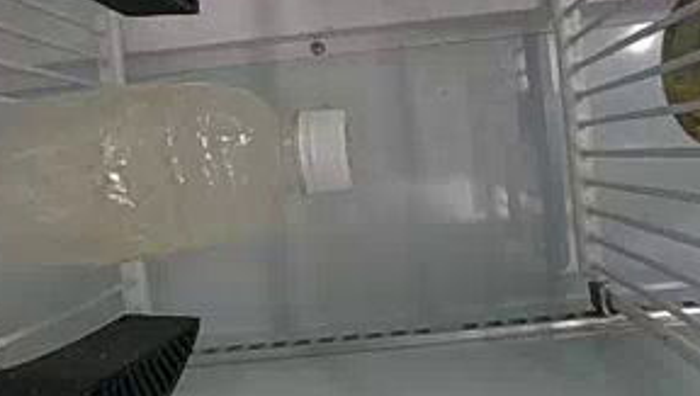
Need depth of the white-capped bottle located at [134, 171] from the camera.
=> Approximately 183 millimeters
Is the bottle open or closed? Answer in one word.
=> Closed
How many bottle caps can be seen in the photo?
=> Just one
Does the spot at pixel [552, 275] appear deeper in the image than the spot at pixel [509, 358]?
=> Yes
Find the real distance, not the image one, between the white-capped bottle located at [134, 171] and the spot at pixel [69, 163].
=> Approximately 22 millimeters
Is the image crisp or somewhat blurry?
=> Somewhat blurry
